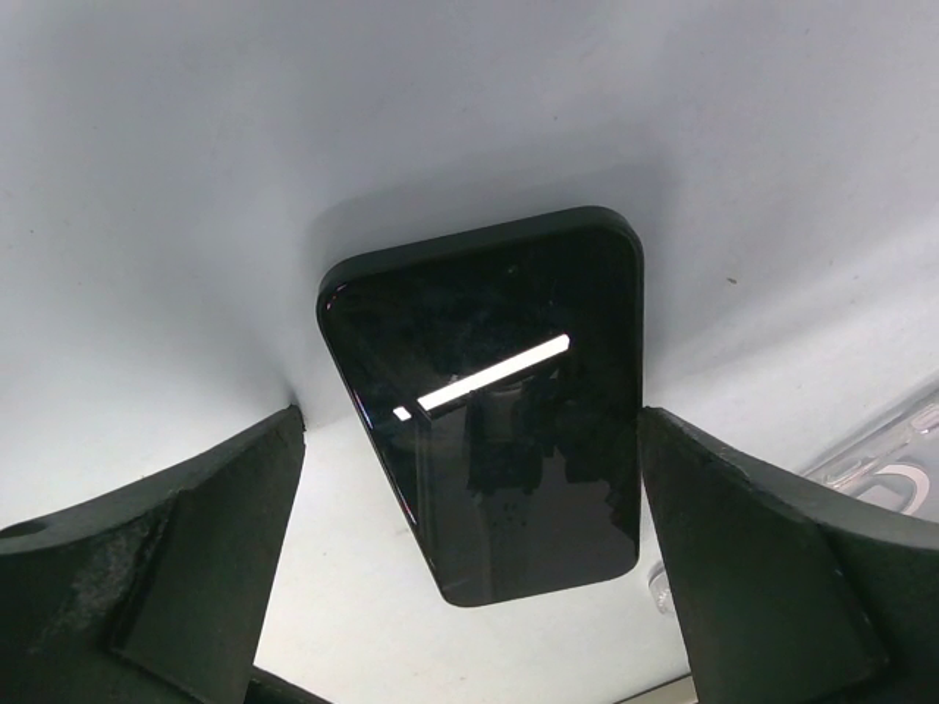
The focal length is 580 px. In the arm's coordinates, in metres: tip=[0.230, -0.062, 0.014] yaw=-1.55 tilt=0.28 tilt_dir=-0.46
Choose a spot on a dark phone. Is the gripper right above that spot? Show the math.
Dark phone: at (487, 345)
Spot straight below the gripper: (467, 422)
Error right in the picture: about 0.005 m
Error up in the picture: about 0.025 m
Picture right, in the arm's axes = (cos(yaw), sin(yaw)) = (cos(-1.55), sin(-1.55)) = (0.021, -1.000)
Picture up, in the arm's axes = (-sin(yaw), cos(yaw)) = (1.000, 0.021)
Move = error right * picture right + error up * picture up = 0.005 * (0.021, -1.000) + 0.025 * (1.000, 0.021) = (0.025, -0.004) m
New position = tip + move = (0.230, -0.062) + (0.025, -0.004) = (0.255, -0.066) m
Length of the move = sqrt(0.025^2 + (-0.004)^2) = 0.025 m
Lined up (within 0.02 m)? 0.025 >= 0.02, so no
